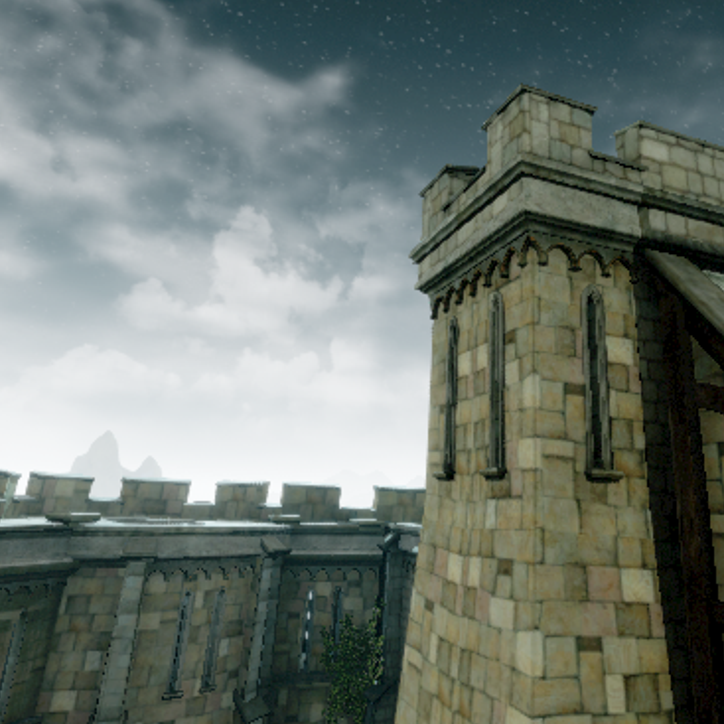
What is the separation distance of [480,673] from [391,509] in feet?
65.9

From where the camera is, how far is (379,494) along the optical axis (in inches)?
1114

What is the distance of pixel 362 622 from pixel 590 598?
17323 mm

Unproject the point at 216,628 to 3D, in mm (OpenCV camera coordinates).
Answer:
(-3976, 7468, 20693)

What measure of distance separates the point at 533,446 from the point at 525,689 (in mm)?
2557

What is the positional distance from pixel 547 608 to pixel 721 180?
7151 mm

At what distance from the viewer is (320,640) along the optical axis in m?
23.3

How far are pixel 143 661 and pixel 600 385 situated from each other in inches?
632

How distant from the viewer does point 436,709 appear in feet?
30.7

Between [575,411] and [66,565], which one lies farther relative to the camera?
[66,565]

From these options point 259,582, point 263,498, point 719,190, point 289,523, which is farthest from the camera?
point 263,498

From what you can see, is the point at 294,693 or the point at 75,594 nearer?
the point at 75,594

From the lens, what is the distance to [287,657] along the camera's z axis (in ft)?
75.3

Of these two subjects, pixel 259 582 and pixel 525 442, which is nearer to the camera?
pixel 525 442

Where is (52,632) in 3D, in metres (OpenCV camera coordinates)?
(-7.83, 6.79, 19.31)

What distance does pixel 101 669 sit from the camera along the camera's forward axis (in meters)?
19.2

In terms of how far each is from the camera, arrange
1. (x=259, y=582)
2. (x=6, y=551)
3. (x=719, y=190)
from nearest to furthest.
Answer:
1. (x=719, y=190)
2. (x=6, y=551)
3. (x=259, y=582)

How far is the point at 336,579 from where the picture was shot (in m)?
23.7

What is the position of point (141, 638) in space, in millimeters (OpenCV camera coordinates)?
(-5685, 7165, 19535)

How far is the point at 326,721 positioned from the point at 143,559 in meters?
8.60

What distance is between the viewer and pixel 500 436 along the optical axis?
868 centimetres

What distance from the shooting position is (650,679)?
25.2ft

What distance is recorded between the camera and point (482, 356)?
9.54 meters
